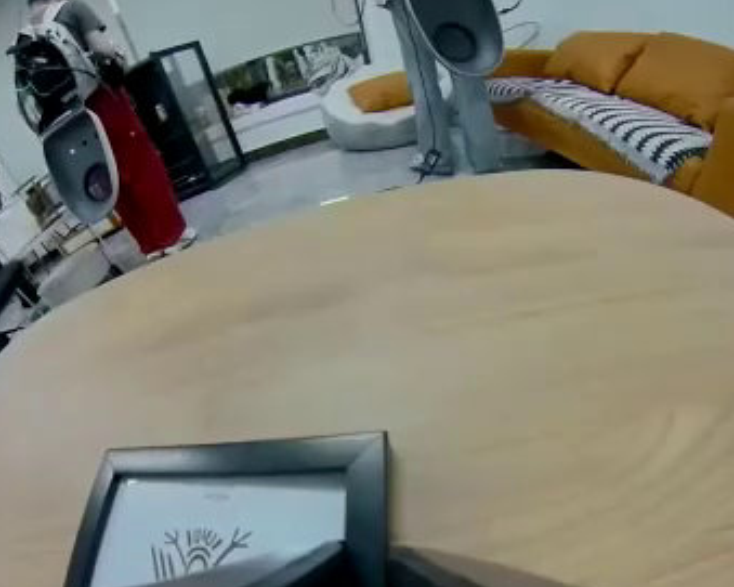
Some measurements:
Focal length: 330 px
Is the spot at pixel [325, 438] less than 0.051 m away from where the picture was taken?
No.
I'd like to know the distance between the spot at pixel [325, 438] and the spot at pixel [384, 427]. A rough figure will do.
It comes to 0.03 m.
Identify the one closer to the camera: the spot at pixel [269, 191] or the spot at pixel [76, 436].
Going with the spot at pixel [76, 436].
